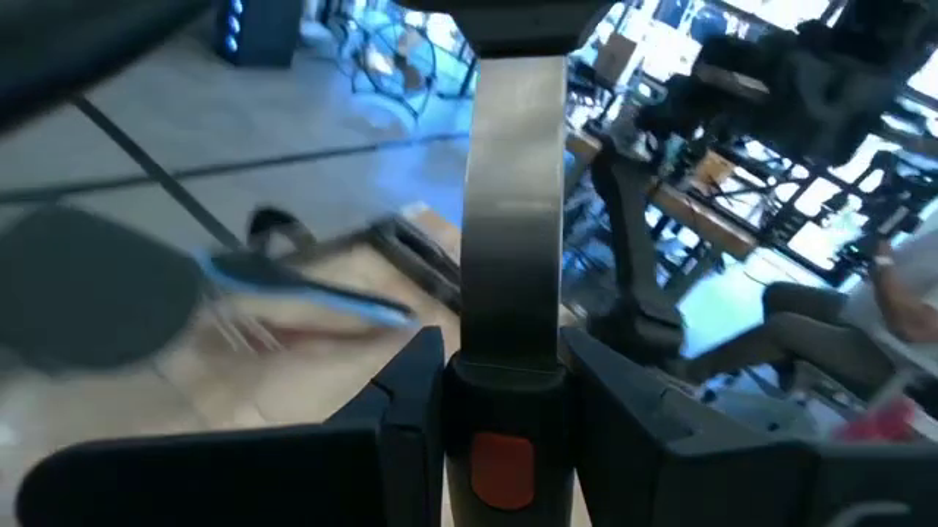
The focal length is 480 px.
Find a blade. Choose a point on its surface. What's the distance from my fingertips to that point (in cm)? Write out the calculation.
Where the fingertips would meet: pixel (516, 351), depth ≈ 11.0 cm
Blade: pixel (516, 152), depth ≈ 8.3 cm
Ahead = object depth − fingertip depth = 8.3 − 11.0 = -2.7 cm
Right of the fingertips ≈ -0.2 cm
Down from the fingertips ≈ -3.9 cm
Distance = √(ahead² + right² + down²) = √((-2.7)² + (-0.2)² + (-3.9)²) = 4.7 cm
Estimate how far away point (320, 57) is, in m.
3.93
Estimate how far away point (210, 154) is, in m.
2.21
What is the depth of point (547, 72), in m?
0.08
